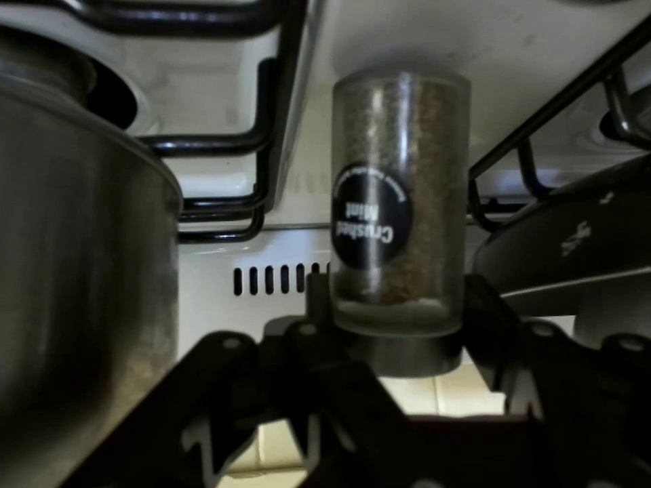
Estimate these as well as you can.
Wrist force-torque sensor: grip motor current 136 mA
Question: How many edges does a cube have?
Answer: Twelve edges

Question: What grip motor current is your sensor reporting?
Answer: 136 mA

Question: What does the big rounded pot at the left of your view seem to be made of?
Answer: Shiny metal, probably steel

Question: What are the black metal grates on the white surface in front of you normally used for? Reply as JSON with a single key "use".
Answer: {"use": "supporting pots and pans over the burners"}

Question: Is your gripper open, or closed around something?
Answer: Closed around a jar

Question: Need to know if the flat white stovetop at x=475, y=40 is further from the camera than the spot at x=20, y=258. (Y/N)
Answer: Y.

